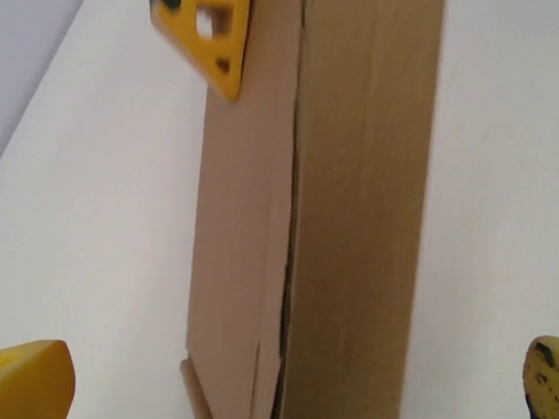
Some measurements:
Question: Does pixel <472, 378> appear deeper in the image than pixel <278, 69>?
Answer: yep

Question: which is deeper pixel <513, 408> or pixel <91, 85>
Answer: pixel <91, 85>

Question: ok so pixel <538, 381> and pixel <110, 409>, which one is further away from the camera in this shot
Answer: pixel <110, 409>

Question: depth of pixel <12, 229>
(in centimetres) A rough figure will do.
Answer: 46 cm

